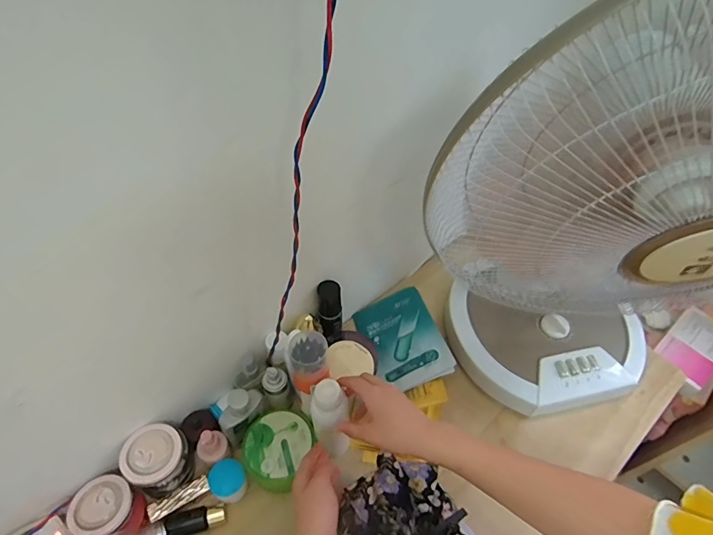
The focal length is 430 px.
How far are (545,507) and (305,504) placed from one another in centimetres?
22.8

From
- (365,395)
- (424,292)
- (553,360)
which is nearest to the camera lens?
(365,395)

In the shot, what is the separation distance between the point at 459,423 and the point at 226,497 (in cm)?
34.4

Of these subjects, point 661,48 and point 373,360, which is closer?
point 661,48

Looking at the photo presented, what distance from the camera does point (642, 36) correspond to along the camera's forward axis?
34.0cm

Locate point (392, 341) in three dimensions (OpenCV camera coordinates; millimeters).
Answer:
(61, 125, 733)

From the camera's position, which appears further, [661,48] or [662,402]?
[662,402]

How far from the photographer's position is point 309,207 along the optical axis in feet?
1.885

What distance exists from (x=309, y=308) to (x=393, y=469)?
0.814ft

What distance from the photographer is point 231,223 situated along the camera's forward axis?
0.535 meters

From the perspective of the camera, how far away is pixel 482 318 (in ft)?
2.310

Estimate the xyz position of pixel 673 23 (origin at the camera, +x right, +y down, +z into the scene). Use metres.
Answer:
(0.238, -0.184, 0.327)

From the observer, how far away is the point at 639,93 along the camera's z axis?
38.4cm

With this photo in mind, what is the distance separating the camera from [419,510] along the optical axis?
51.8 centimetres

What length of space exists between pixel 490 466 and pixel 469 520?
0.263 metres

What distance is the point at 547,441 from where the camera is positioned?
66.0 centimetres

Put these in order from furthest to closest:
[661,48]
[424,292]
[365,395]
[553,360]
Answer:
[424,292] > [553,360] > [365,395] > [661,48]

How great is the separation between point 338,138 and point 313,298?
236 mm

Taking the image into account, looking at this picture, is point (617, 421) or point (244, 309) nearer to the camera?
point (244, 309)

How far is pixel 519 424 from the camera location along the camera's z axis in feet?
2.200

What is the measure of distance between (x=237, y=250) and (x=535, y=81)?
1.247ft

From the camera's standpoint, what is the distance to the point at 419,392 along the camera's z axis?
0.665 metres

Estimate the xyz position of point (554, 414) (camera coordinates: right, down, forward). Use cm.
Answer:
(31.1, 23.1, 68.2)
